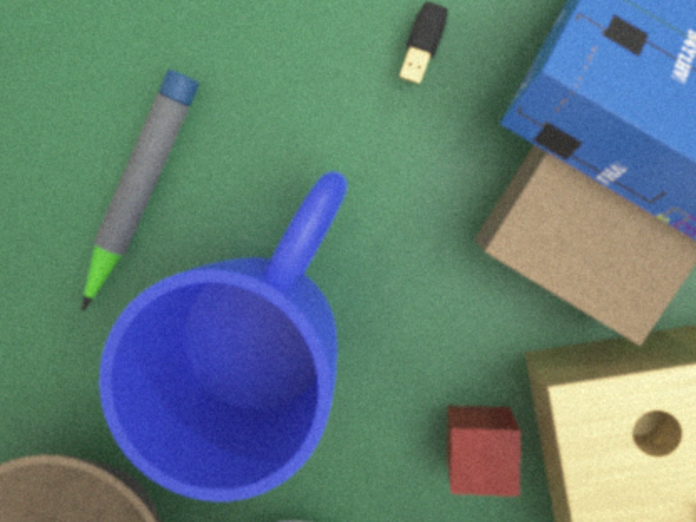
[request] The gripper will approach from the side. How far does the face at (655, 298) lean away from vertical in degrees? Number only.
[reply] 90
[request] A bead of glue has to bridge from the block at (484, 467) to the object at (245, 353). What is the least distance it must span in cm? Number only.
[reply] 4.8
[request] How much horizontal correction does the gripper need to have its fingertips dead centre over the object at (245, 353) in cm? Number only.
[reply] 4.8
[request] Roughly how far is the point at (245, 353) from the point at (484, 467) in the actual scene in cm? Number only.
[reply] 10.5
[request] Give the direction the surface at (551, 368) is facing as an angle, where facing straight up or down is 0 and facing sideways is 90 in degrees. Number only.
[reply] 90
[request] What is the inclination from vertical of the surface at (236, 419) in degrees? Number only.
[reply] 6
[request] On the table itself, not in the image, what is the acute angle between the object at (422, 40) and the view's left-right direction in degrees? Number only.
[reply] 70
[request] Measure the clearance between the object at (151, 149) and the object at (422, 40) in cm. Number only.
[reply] 8.2
